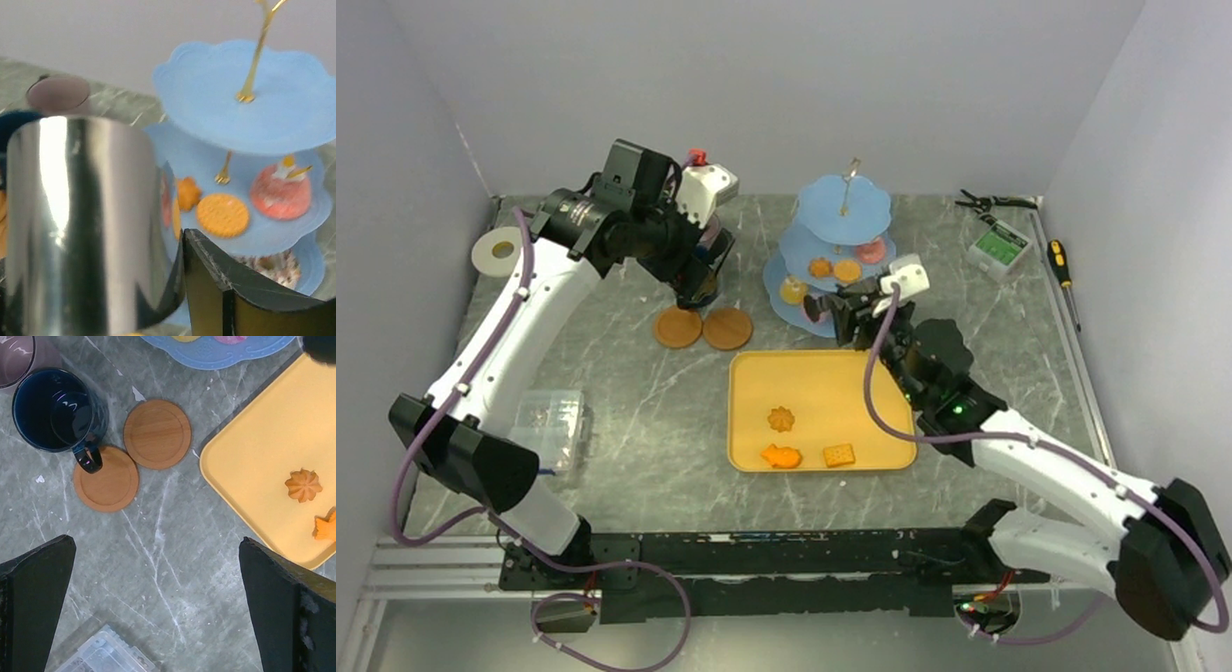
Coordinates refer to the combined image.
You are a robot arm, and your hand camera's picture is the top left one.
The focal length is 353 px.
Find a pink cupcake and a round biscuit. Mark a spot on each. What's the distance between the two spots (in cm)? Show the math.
Pink cupcake: pixel (281, 194), depth ≈ 32.0 cm
Round biscuit: pixel (221, 213), depth ≈ 32.2 cm
Offset across the image ≈ 5.7 cm
Depth offset = 32.2 − 32.0 = 0.2 cm
Distance = √(offset across the image² + depth offset²) = √(5.7² + 0.2²) = 5.7 cm
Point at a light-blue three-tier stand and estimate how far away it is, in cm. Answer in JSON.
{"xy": [255, 87], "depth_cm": 29.6}
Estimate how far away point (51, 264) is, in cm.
8.3
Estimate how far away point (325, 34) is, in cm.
45.8
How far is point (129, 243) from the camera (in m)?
0.09
